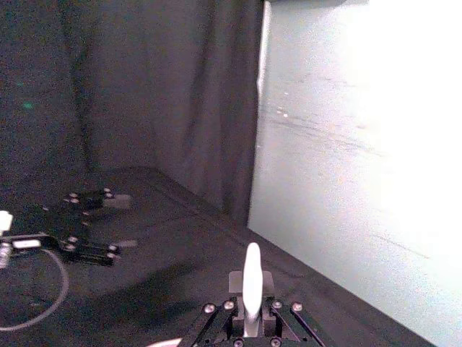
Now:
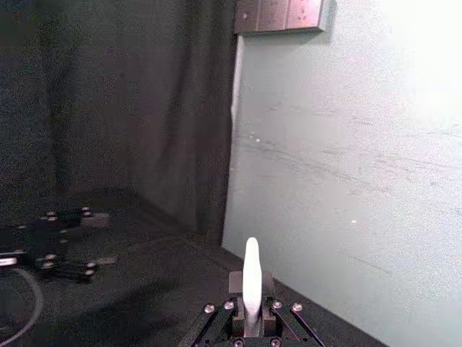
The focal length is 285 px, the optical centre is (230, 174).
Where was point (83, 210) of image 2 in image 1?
[105, 192]
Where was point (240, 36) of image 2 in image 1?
[267, 2]
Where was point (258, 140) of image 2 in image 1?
[285, 115]
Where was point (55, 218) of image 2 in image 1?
[78, 200]
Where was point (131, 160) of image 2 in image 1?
[155, 138]
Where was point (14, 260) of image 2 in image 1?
[37, 242]
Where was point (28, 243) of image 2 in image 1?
[51, 225]
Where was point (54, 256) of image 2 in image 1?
[76, 239]
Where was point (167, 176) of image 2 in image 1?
[192, 154]
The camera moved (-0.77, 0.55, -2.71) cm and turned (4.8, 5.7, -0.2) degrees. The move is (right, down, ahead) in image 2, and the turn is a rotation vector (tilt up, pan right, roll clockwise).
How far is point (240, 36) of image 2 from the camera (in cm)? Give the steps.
Same point in image 1: (267, 2)
Lens distortion: small
Without the rotation = (267, 2) rotated by (-4.8, -5.7, 0.2) degrees = (238, 34)
Shift in x = 238 − 240 = -2 px, too small to triangulate
Estimated depth ≈ 84.8 cm
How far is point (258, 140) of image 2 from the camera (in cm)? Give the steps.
Same point in image 1: (285, 115)
Lens distortion: small
Without the rotation = (285, 115) rotated by (-4.8, -5.7, 0.2) degrees = (256, 140)
Shift in x = 256 − 258 = -2 px, too small to triangulate
Estimated depth ≈ 87.0 cm
